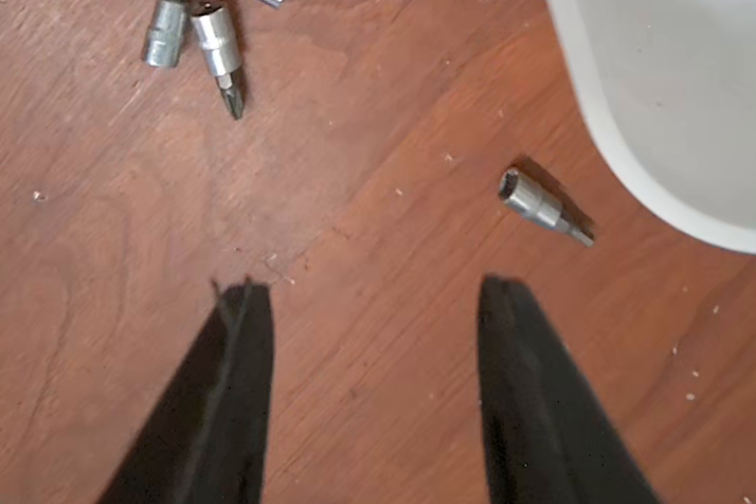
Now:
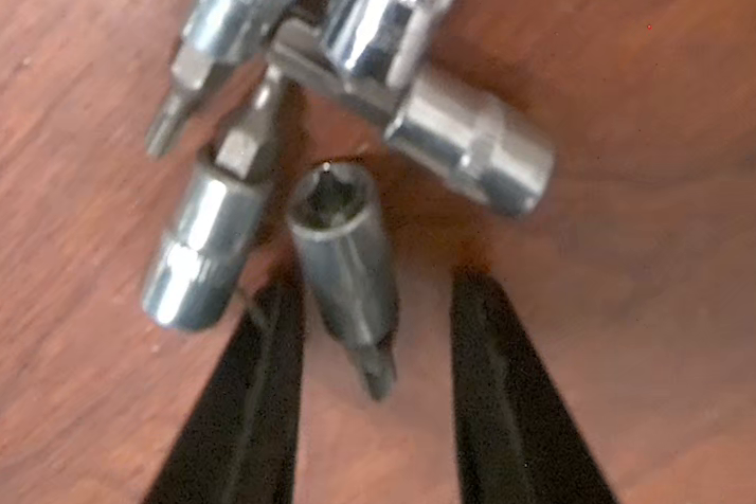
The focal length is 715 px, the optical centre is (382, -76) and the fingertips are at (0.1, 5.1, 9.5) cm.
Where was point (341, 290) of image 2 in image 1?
[214, 50]
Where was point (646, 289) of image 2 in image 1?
[352, 59]
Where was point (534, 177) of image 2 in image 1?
out of view
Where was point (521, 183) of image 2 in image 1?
out of view
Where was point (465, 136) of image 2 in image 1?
out of view
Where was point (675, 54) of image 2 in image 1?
out of view
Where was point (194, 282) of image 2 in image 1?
[163, 46]
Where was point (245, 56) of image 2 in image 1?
out of view
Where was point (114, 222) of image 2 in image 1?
[119, 32]
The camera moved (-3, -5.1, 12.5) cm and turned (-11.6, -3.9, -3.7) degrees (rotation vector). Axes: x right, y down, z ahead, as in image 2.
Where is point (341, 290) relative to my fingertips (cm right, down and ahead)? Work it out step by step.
Match in image 1: (214, 50)
Lens distortion: small
With the camera's turn undone = (214, 50) rotated by (11.6, 3.9, 3.7) degrees = (264, -106)
Shift in y = -106 - 290 = -396 px
Pixels from centre = -106 - (-76) = -30 px
Depth = (focal length · move down - pixels from centre · move ahead) / shift = (715 · (-5.1) - (-30) · 12.5) / (-396) = (-3646.5 - (-375)) / (-396) = -3271.5 / (-396) = 8.3 cm
Right of the camera ≈ -0.5 cm
Down from the camera ≈ 4.0 cm
Offset = (right, down, depth) - fingertips = (-0.5, 4.0, 8.3) - (0.1, 5.1, 9.5) = (-0.6, -1.1, -1.2) cm
Would the fingertips close on that exact spot? maybe
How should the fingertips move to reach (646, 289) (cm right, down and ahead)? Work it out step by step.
Match in image 1: (352, 59)
Lens distortion: small
With the camera's turn undone = (352, 59) rotated by (11.6, 3.9, 3.7) degrees = (397, -88)
Shift in y = -88 - 289 = -377 px
Pixels from centre = -88 - (-76) = -12 px
Depth = (focal length · move down - pixels from centre · move ahead) / shift = (715 · (-5.1) - (-12) · 12.5) / (-377) = (-3646.5 - (-150)) / (-377) = -3496.5 / (-377) = 9.3 cm
Right of the camera ≈ 3.4 cm
Down from the camera ≈ 4.4 cm
Offset = (right, down, depth) - fingertips = (3.4, 4.4, 9.3) - (0.1, 5.1, 9.5) = (3.3, -0.7, -0.2) cm
Would the fingertips close on that exact spot? maybe
